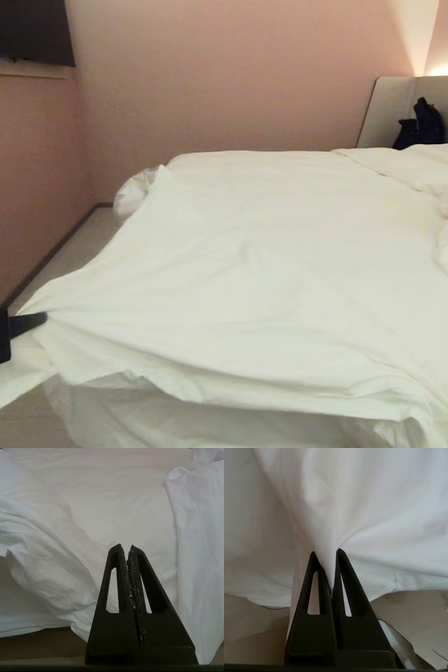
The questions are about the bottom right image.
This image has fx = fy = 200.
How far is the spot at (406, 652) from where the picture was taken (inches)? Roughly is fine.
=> 26 in
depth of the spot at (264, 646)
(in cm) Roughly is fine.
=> 73 cm
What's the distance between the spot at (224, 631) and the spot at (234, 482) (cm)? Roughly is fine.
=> 60 cm
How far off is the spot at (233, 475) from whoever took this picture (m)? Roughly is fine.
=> 0.30 m
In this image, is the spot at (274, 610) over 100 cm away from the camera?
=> No
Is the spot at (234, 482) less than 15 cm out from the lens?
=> No
